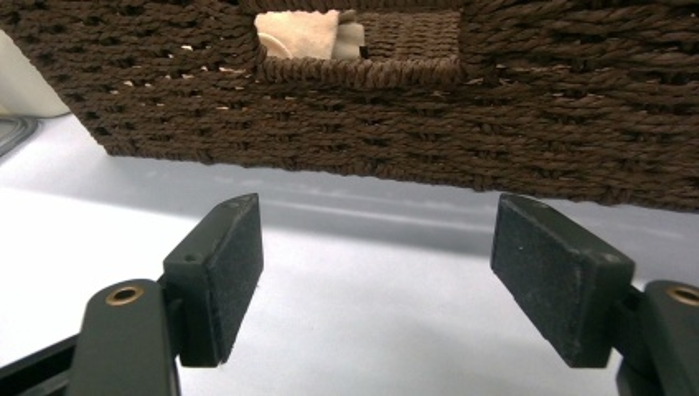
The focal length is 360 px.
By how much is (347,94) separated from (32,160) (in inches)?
9.27

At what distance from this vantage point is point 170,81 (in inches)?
7.09

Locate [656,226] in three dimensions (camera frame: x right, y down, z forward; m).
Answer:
(0.122, 0.011, 0.140)

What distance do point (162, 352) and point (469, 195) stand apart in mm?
144

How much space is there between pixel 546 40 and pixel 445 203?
0.08 meters

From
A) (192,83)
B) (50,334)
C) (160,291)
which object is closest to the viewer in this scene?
(160,291)

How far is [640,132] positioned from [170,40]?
0.631 feet

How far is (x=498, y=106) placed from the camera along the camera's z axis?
14.1 cm

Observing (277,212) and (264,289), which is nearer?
(264,289)

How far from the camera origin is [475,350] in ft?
0.39

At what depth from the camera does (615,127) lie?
0.13 m

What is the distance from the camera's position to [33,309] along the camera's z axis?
155 millimetres

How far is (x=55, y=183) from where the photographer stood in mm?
221

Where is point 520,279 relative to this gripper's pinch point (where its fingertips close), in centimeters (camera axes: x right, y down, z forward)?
(3.3, 1.2, -2.5)

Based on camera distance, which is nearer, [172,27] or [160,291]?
[160,291]

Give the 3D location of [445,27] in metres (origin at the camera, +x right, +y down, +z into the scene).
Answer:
(0.083, -0.146, 0.302)

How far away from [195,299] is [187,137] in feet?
0.52

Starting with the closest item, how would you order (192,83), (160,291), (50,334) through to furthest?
(160,291)
(50,334)
(192,83)

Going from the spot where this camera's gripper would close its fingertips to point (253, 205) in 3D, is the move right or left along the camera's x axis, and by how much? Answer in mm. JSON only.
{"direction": "left", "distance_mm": 34}

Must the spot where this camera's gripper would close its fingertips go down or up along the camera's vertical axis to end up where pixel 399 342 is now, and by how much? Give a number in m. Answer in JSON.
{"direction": "down", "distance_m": 0.042}

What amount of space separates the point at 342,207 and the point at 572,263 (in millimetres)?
116

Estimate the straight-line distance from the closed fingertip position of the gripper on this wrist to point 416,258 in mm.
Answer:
43

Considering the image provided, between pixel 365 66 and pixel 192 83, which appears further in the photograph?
pixel 192 83

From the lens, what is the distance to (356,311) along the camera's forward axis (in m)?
0.13

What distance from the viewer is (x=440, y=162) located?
6.42 inches

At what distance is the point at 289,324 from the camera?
13.5 centimetres

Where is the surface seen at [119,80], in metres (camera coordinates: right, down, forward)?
(-0.120, -0.063, 0.187)
